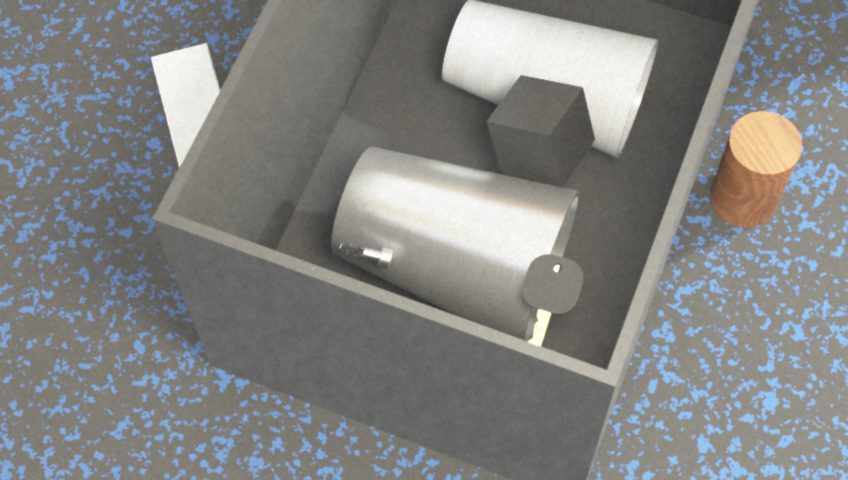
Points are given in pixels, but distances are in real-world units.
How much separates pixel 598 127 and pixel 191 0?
0.843ft

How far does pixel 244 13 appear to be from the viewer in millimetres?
853

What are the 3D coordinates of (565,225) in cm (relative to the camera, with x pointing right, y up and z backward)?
(7.3, 0.7, -76.1)

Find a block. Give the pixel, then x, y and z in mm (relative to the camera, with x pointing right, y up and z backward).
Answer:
[541, 130], at (57, 53, -712)

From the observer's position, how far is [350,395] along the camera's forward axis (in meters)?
0.712

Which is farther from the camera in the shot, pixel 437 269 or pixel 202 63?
pixel 202 63

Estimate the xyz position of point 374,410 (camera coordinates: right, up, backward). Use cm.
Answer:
(-2.4, -8.3, -71.8)

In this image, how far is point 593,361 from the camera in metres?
0.755

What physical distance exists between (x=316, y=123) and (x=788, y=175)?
0.245 metres

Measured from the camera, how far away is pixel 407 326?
602mm

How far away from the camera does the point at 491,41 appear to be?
2.534ft

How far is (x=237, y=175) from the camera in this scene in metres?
0.678

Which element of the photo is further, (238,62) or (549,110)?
(549,110)

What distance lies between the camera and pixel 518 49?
0.768 m

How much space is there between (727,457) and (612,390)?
0.601 feet

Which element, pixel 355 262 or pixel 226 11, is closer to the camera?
pixel 355 262

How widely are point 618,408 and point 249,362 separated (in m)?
0.187

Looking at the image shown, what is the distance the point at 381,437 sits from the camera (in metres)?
0.742
